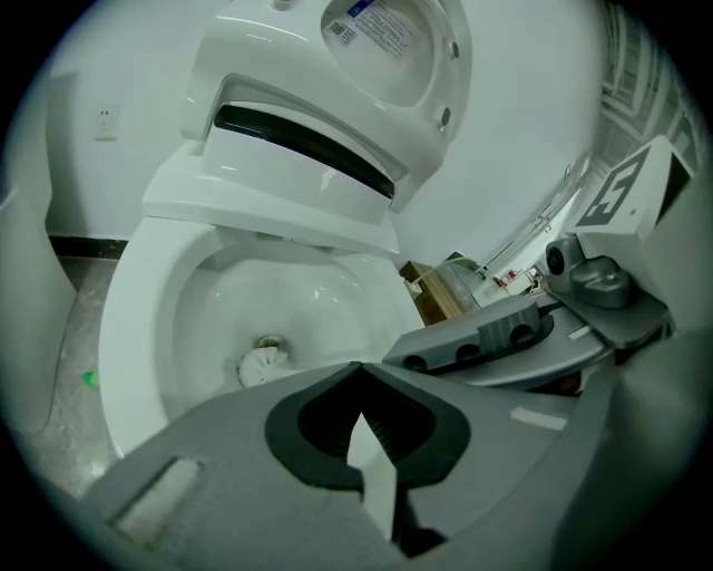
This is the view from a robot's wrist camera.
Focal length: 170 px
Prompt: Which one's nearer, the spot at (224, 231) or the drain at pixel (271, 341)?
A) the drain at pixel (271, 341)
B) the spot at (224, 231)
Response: B) the spot at (224, 231)

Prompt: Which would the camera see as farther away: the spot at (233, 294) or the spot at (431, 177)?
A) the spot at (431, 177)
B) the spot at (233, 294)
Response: A) the spot at (431, 177)

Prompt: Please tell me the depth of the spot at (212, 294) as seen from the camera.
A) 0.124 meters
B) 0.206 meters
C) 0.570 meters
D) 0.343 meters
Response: B) 0.206 meters

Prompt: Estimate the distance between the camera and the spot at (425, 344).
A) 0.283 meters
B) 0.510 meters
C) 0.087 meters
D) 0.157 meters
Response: C) 0.087 meters

